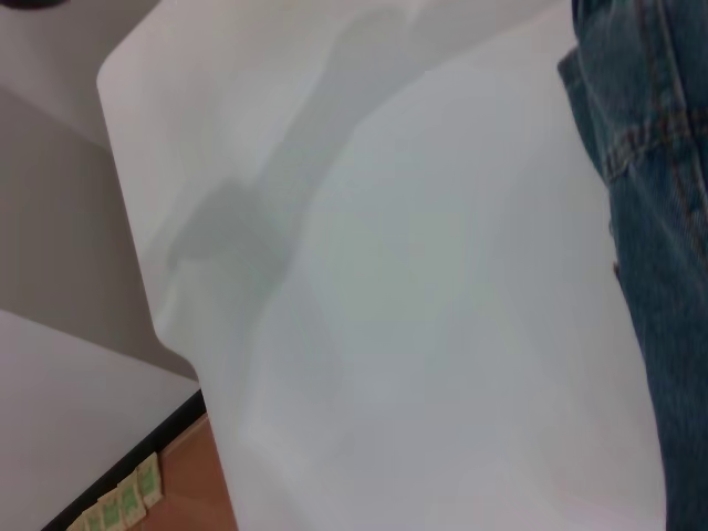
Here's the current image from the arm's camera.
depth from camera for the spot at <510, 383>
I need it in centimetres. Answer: 30.4
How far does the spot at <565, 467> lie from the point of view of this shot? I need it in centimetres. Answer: 27.6
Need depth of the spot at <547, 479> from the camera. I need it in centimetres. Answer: 27.9
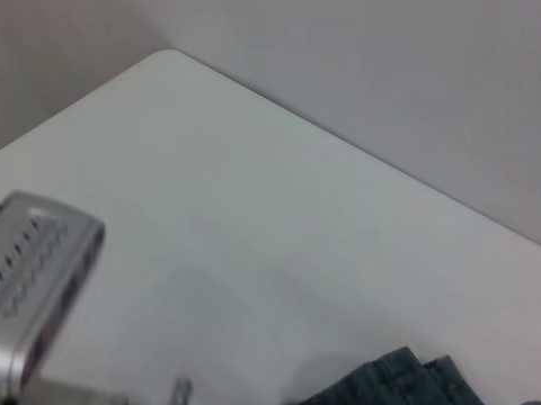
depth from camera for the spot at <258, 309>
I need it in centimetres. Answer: 53.2
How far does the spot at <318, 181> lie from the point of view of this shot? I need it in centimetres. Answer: 61.1
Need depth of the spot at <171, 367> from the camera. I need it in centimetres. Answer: 51.3
